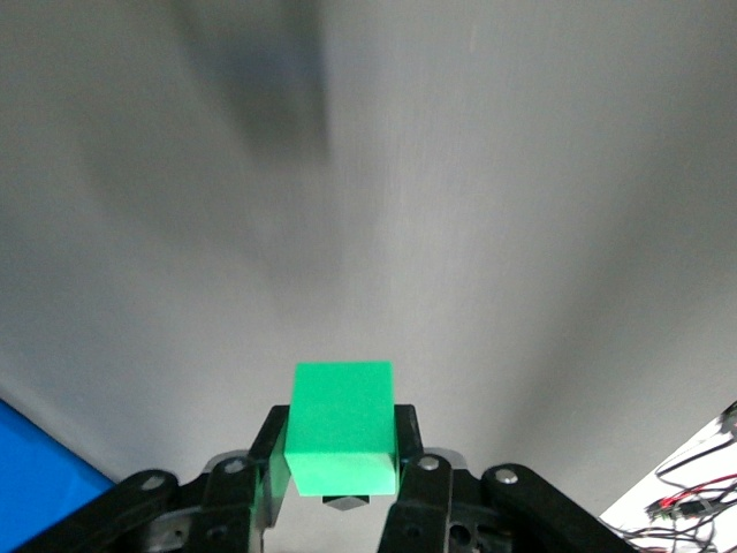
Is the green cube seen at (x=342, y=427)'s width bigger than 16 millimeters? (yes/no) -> Yes.
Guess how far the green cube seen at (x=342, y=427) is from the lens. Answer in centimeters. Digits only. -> 14.1
